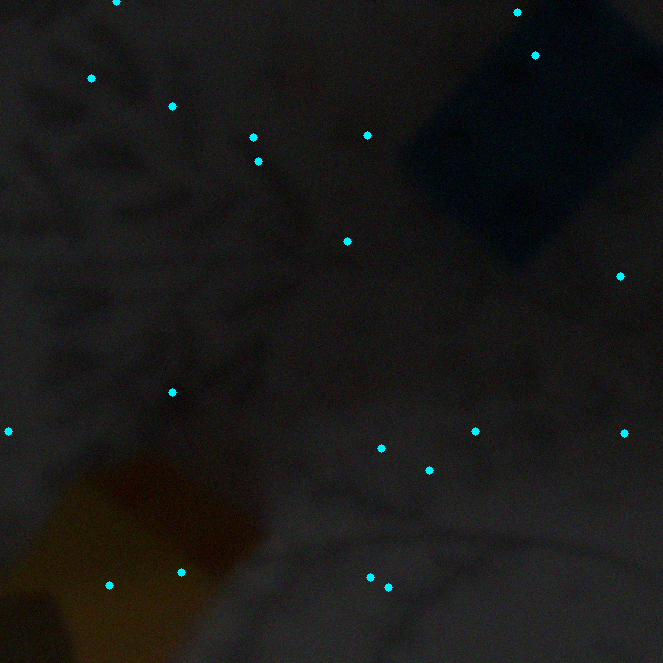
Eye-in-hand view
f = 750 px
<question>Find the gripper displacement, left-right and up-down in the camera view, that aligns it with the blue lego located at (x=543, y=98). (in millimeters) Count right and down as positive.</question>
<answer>[20, -55]</answer>
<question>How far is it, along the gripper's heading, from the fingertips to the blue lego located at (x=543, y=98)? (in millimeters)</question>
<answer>74</answer>
